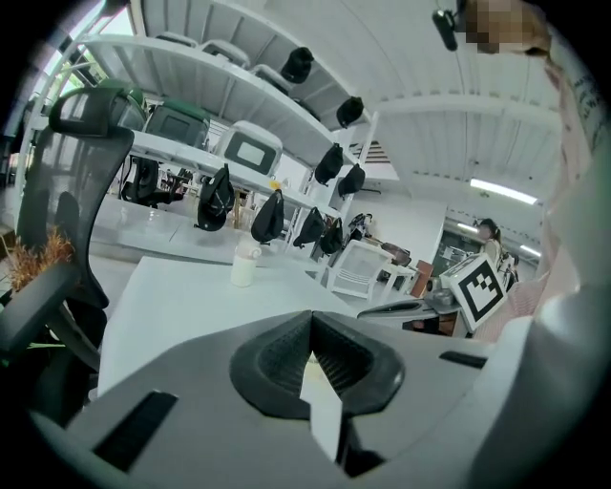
Question: Estimate the distance from the camera to the surface at column 344, row 291.
Answer: It's 121 cm away.

Question: Is the surface at column 375, row 208 located more distant from the camera compared to the surface at column 249, row 316? Write 1 for yes and 0 for no.
Answer: 1

Question: What's the depth to the surface at column 212, row 244?
Answer: The depth is 65 cm.

Question: checking depth order, the surface at column 256, row 269 or the surface at column 355, row 211 nearer the camera?
Answer: Pretty sure it's the surface at column 256, row 269.

Question: Would you say the surface at column 397, row 166 lies more than 500 cm from where the camera is? Write 1 for yes and 0 for no.
Answer: 0

Question: If I drew a straight line from the surface at column 397, row 166 to the surface at column 249, row 316, how long would it be?
Answer: They're about 359 cm apart.

Question: How far is the surface at column 256, row 269 from the surface at column 375, row 208?
Answer: ~460 cm

Question: distance between the surface at column 355, row 211 and the surface at column 212, row 244?
Answer: Close to 467 cm.

